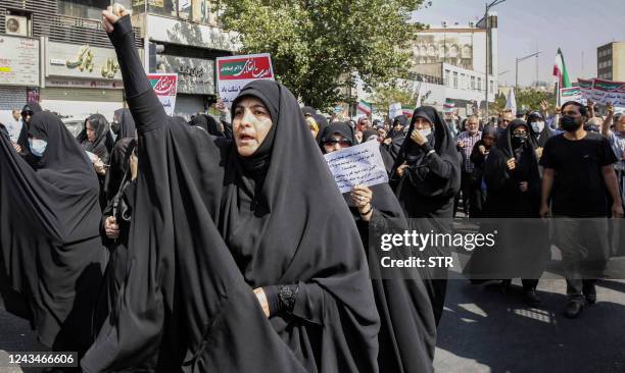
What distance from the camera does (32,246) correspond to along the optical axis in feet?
14.5

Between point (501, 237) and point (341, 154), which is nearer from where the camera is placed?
point (341, 154)

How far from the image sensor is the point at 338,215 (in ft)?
7.37

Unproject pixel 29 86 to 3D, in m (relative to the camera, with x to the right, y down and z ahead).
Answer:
(-8.86, -3.14, 19.78)

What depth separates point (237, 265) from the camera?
2201 mm

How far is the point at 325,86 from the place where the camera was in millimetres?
20703

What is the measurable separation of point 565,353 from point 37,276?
376 centimetres

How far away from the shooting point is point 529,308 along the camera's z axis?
566cm

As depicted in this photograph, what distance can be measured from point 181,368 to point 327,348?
512 mm

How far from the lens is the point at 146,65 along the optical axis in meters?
17.5

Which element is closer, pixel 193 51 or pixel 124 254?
pixel 124 254

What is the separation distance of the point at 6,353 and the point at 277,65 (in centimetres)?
1658

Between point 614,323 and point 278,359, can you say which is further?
point 614,323

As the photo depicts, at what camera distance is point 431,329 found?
11.9 feet

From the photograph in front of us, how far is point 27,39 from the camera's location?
19531 millimetres

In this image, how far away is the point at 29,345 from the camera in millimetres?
4648

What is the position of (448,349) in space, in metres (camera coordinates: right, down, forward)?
(1.00, 1.19, 4.64)

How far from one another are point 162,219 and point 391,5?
18.9 meters

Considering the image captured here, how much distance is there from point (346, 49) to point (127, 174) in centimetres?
1711

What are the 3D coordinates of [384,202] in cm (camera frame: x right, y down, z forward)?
(41, 9, 358)

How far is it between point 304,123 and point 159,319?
0.86 meters

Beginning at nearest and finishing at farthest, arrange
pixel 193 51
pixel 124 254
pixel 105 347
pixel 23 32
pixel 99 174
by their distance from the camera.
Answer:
pixel 105 347, pixel 124 254, pixel 99 174, pixel 23 32, pixel 193 51

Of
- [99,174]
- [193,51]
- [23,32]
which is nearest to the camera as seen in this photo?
[99,174]
